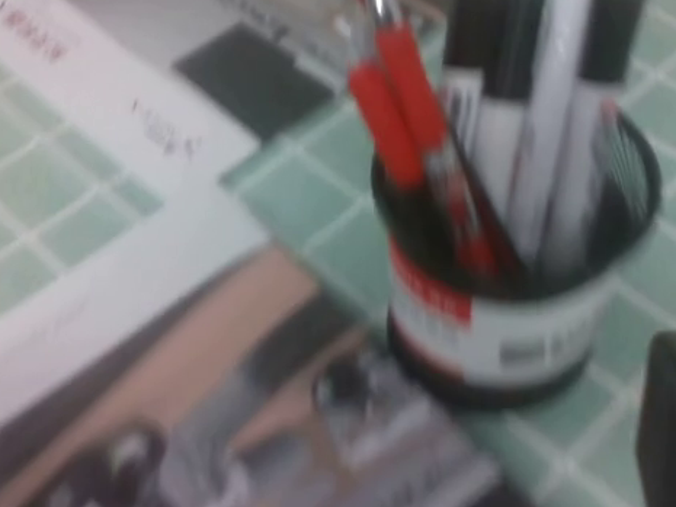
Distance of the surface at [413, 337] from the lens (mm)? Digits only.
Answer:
331
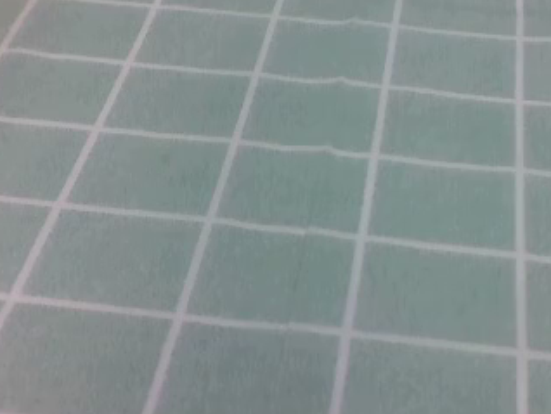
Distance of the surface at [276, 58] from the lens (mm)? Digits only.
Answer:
401
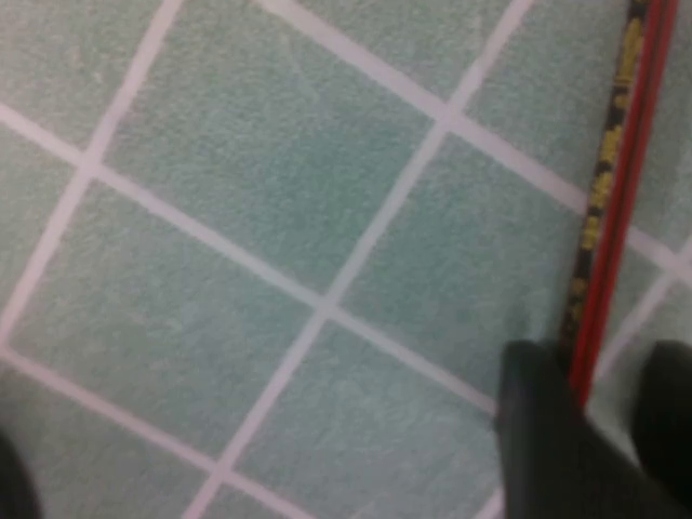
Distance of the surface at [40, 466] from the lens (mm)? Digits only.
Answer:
127
